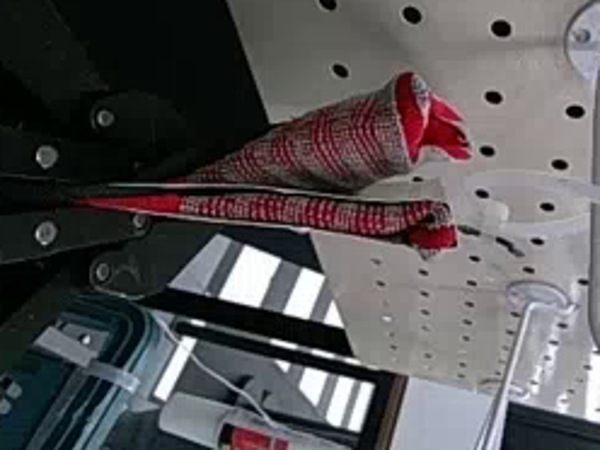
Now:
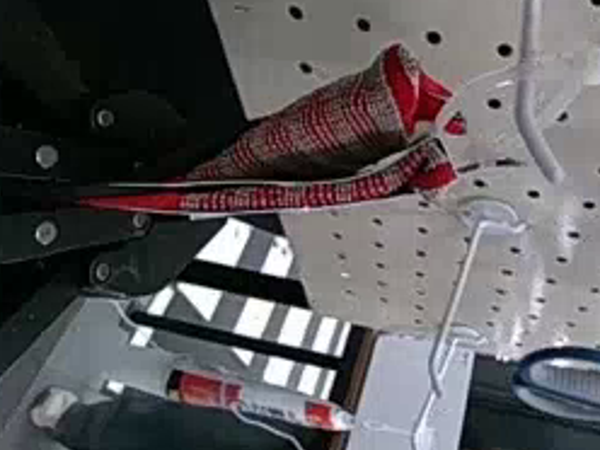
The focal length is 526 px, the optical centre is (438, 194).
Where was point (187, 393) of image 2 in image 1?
[239, 447]
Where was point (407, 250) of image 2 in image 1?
[454, 320]
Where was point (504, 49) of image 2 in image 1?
[560, 164]
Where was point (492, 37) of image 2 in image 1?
[547, 152]
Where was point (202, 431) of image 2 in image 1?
hidden
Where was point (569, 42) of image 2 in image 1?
out of view
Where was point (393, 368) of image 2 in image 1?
[430, 389]
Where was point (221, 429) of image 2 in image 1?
hidden
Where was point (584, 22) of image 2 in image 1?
out of view
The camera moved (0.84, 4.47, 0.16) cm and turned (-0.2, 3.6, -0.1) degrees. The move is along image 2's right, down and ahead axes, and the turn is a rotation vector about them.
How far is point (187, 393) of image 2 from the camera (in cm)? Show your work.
Same point in image 1: (239, 447)
Lens distortion: small
Without the rotation = (239, 447) rotated by (0.2, -3.6, 0.1) degrees = (200, 451)
Shift in y = 451 - 393 = 58 px
Pixels from centre = 451 - 194 = 257 px
Depth = (focal length * move down - pixels from centre * move ahead) / shift = (526 * 4.47 - 257 * 0.16) / 58 = (2351.22 - 41.12) / 58 = 2310.1 / 58 = 39.8 cm
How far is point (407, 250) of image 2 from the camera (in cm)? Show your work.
Same point in image 1: (454, 320)
Lens distortion: small
Without the rotation = (454, 320) rotated by (0.2, -3.6, 0.1) degrees = (421, 318)
Shift in y = 318 - 250 = 68 px
Pixels from centre = 318 - 194 = 124 px
Depth = (focal length * move down - pixels from centre * move ahead) / shift = (526 * 4.47 - 124 * 0.16) / 68 = (2351.22 - 19.84) / 68 = 2331.38 / 68 = 34.3 cm
